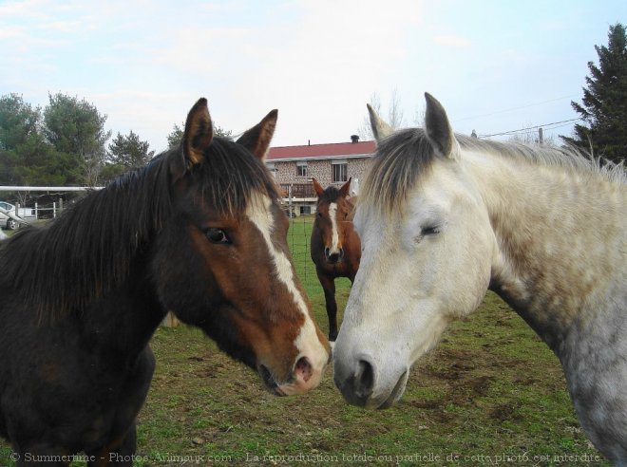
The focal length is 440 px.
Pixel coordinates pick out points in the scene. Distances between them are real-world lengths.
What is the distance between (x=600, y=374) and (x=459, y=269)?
0.76 meters

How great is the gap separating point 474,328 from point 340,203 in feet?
10.2

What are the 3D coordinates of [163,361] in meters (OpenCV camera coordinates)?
(-2.01, 1.72, 5.92)

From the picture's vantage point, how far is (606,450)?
1.90 meters

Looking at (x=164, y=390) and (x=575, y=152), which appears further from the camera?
(x=164, y=390)

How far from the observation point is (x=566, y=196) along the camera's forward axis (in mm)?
2148

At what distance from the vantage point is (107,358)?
2109 millimetres

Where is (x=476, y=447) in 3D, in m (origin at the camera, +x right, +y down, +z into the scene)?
(1.35, 1.77, 3.64)

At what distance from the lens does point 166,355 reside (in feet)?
20.2

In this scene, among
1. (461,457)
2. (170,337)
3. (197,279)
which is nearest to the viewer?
(197,279)

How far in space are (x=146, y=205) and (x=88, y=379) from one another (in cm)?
86

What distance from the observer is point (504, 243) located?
6.78ft

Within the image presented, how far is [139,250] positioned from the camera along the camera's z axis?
2.07 m

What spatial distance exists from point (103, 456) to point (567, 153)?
9.40 ft

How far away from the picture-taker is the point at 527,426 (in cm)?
397

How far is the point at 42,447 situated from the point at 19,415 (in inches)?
7.4

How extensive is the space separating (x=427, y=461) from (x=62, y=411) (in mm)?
2687

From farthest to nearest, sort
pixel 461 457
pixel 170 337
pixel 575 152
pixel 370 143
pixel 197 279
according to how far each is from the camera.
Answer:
pixel 370 143, pixel 170 337, pixel 461 457, pixel 575 152, pixel 197 279

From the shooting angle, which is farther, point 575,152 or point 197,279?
point 575,152

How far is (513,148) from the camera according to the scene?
7.52 feet

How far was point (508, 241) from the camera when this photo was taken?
207 cm

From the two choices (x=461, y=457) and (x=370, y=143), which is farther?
(x=370, y=143)

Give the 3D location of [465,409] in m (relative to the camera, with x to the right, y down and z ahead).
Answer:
(1.52, 1.75, 4.38)
